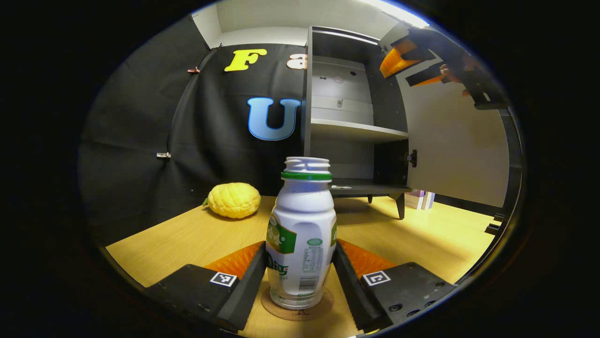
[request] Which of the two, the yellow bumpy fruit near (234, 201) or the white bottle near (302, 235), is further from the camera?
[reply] yellow bumpy fruit
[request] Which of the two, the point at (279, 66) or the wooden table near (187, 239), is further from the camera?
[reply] point at (279, 66)
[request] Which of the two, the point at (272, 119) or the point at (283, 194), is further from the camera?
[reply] point at (272, 119)
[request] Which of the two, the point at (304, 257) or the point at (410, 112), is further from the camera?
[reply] point at (410, 112)
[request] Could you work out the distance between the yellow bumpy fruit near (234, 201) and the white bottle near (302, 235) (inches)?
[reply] 15.3
